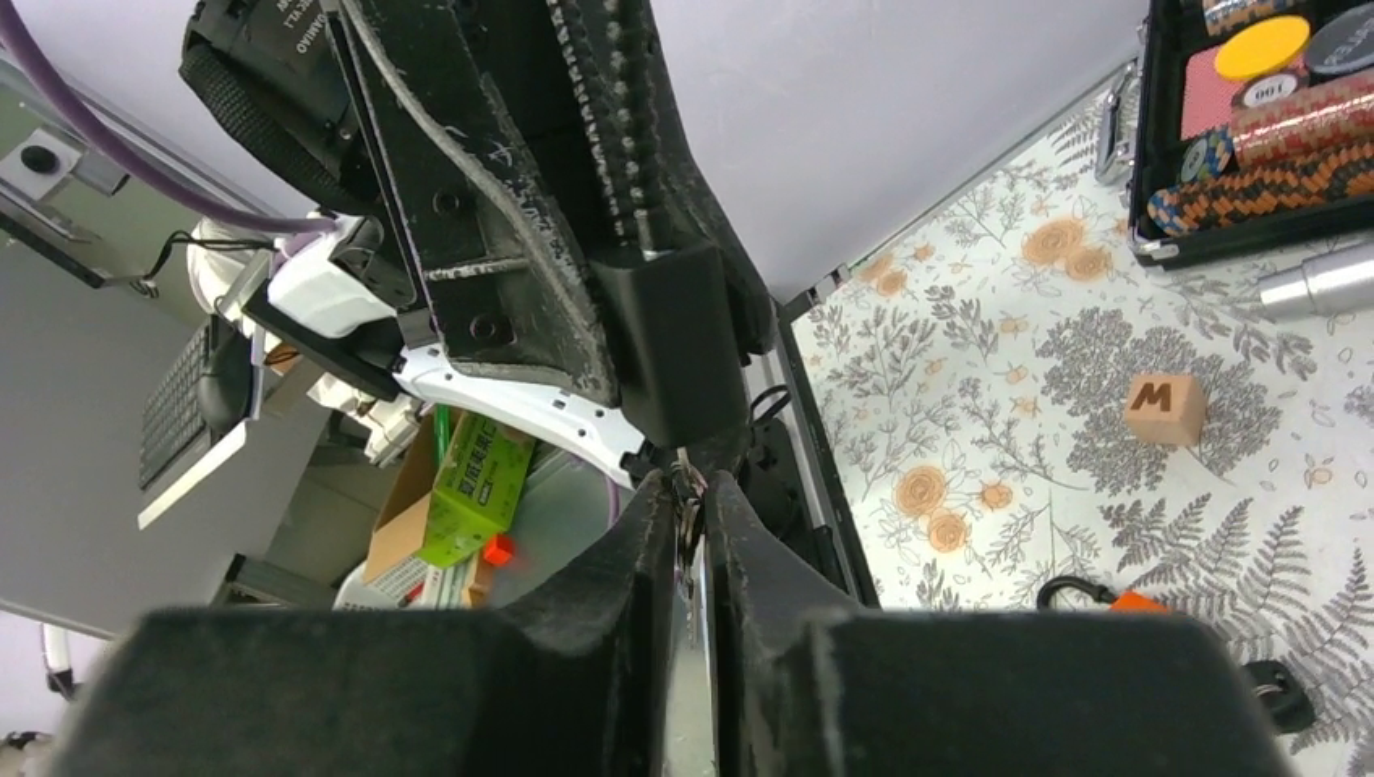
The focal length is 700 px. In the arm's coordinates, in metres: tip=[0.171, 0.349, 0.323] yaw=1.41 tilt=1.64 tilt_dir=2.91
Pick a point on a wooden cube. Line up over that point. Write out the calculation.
Wooden cube: pixel (1165, 400)
Where the gripper would land: (689, 482)
Gap right in the image ≈ 0.088 m
Gap up in the image ≈ 0.176 m
Image right, in the arm's axes = (cos(yaw), sin(yaw)) = (cos(1.41), sin(1.41)) = (0.160, 0.987)
Image up, in the arm's axes = (-sin(yaw), cos(yaw)) = (-0.987, 0.160)
Move = gap right × image right + gap up × image up = 0.088 × (0.160, 0.987) + 0.176 × (-0.987, 0.160) = (-0.160, 0.115) m
New position = tip + move = (0.171, 0.349) + (-0.160, 0.115) = (0.011, 0.464) m
Length of the move = √((-0.160)² + 0.115²) = 0.197 m
Lined up before moving (within 0.02 m)? 0.197 ≥ 0.02, so no
